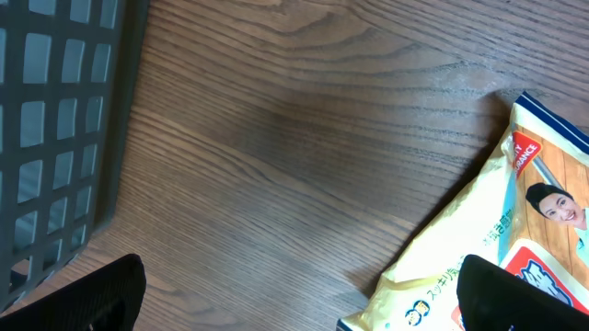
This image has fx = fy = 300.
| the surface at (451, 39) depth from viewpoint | 19.7 centimetres |
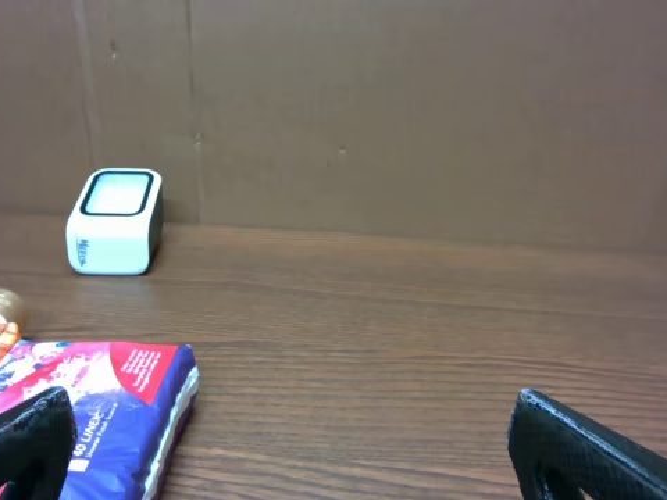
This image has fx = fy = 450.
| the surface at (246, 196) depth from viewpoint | 60.8 centimetres |
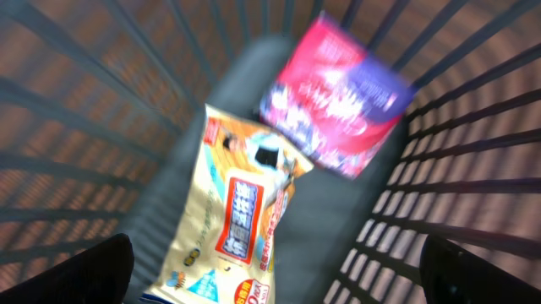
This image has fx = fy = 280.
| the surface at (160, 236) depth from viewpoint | 31.0 centimetres |
